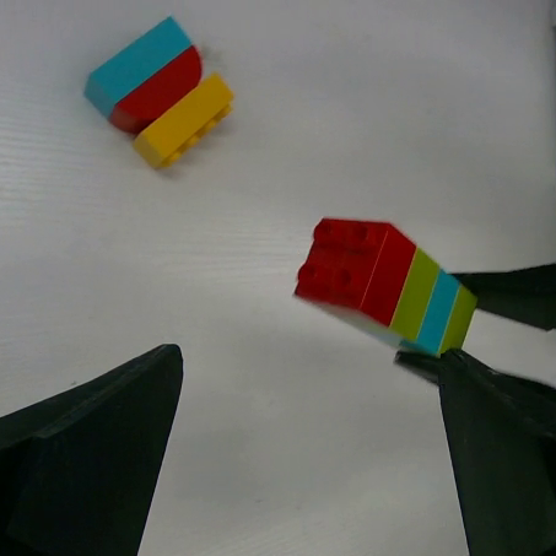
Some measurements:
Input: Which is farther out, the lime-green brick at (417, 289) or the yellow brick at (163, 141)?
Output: The yellow brick.
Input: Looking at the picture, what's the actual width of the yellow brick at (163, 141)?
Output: Roughly 0.9 inches.
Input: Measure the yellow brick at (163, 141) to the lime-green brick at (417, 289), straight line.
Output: Roughly 7.2 inches.
